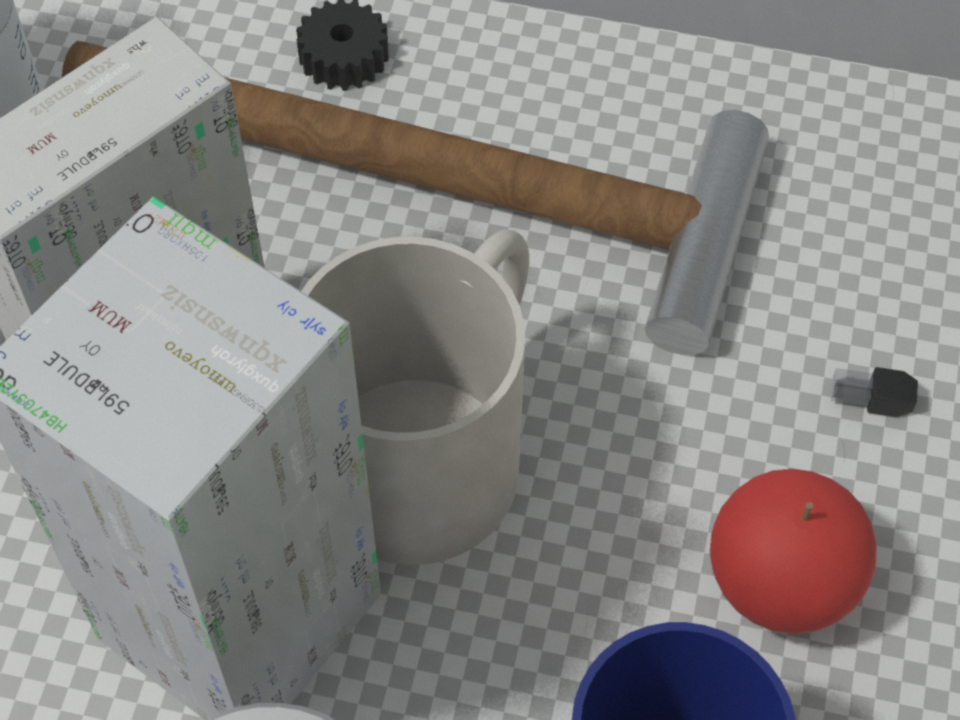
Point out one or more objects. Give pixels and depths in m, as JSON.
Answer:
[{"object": "box", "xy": [196, 462], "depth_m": 0.478}, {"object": "mug", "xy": [433, 377], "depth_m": 0.712}]

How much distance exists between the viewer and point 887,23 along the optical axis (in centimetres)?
110.5

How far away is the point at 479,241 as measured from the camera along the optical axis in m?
0.754

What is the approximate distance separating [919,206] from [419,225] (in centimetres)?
21.6

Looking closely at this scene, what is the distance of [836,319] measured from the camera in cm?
73.5

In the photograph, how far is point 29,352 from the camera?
496 mm

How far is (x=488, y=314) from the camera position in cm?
64.7

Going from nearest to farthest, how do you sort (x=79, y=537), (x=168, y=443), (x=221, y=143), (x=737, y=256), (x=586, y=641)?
(x=168, y=443), (x=79, y=537), (x=221, y=143), (x=586, y=641), (x=737, y=256)

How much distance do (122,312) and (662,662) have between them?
0.220m

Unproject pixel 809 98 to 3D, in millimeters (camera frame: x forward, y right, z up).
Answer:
(794, 148, 118)

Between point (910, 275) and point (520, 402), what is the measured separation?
0.683 feet

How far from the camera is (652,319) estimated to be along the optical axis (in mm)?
710

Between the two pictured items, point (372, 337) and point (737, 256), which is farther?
point (737, 256)

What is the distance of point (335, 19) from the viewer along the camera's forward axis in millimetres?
797

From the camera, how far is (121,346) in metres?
0.497

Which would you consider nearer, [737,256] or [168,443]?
[168,443]

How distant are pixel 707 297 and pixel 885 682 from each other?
0.166m

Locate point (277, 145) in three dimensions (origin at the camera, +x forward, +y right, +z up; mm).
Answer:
(765, -88, 93)
